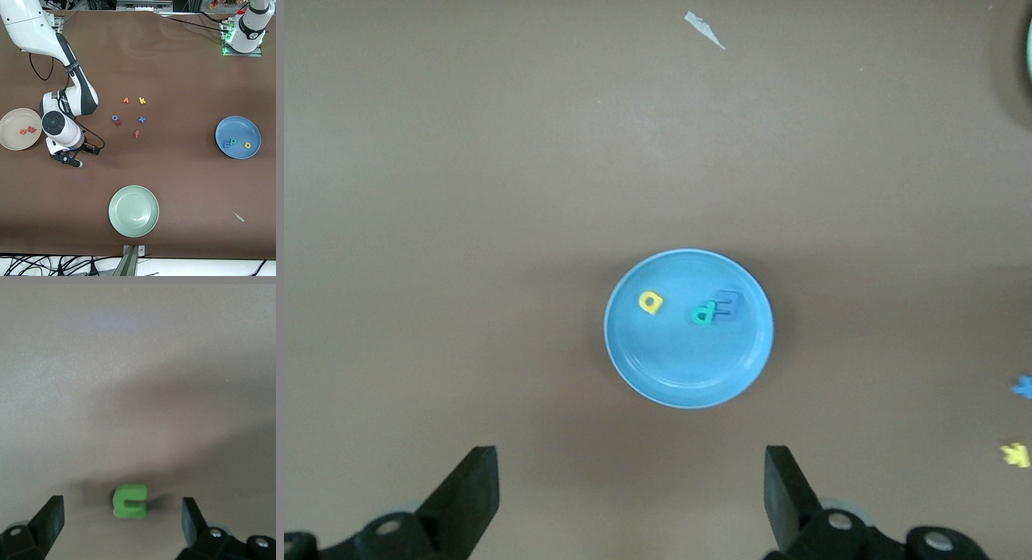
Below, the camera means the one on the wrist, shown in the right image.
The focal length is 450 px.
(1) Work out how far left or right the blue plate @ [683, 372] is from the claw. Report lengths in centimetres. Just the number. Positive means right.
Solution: 3.6
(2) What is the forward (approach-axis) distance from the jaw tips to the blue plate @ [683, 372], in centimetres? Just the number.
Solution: 39.5
